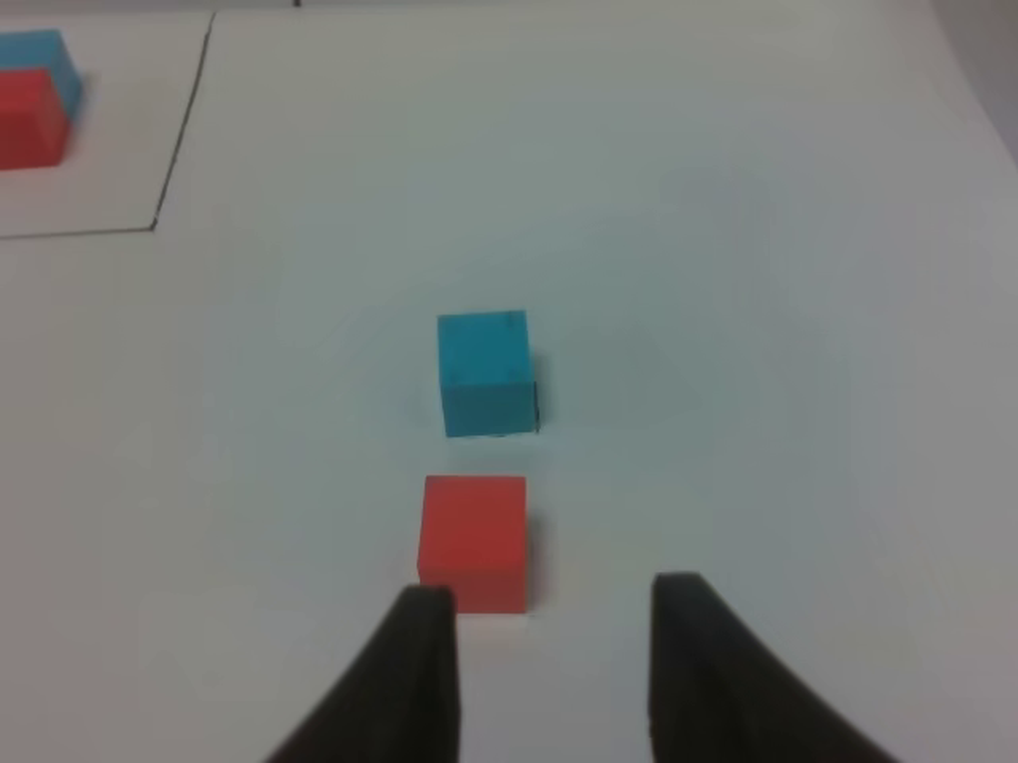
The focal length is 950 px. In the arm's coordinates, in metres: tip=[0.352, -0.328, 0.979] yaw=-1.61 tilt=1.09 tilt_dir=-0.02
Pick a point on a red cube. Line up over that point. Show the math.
Red cube: at (473, 542)
Going straight down, the gripper lands: below the image
Gap right in the image ≈ -0.025 m
Gap up in the image ≈ 0.137 m
Image right, in the arm's axes = (cos(yaw), sin(yaw)) = (cos(-1.61), sin(-1.61)) = (-0.039, -0.999)
Image up, in the arm's axes = (-sin(yaw), cos(yaw)) = (0.999, -0.039)
Move = gap right * image right + gap up * image up = -0.025 * (-0.039, -0.999) + 0.137 * (0.999, -0.039) = (0.138, 0.020) m
Target = tip + move = (0.352, -0.328) + (0.138, 0.020) = (0.490, -0.308) m
Length of the move = sqrt(0.138^2 + 0.020^2) = 0.139 m
Lined up before moving (within 0.02 m)? 0.139 >= 0.02, so no
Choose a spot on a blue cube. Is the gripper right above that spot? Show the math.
Blue cube: at (489, 371)
Going straight down, the gripper lands: below the image
Gap right in the image ≈ -0.020 m
Gap up in the image ≈ 0.219 m
Image right, in the arm's axes = (cos(yaw), sin(yaw)) = (cos(-1.61), sin(-1.61)) = (-0.039, -0.999)
Image up, in the arm's axes = (-sin(yaw), cos(yaw)) = (0.999, -0.039)
Move = gap right * image right + gap up * image up = -0.020 * (-0.039, -0.999) + 0.219 * (0.999, -0.039) = (0.220, 0.011) m
Target = tip + move = (0.352, -0.328) + (0.220, 0.011) = (0.572, -0.317) m
Length of the move = sqrt(0.220^2 + 0.011^2) = 0.220 m
Lined up (within 0.02 m)? 0.220 >= 0.02, so no
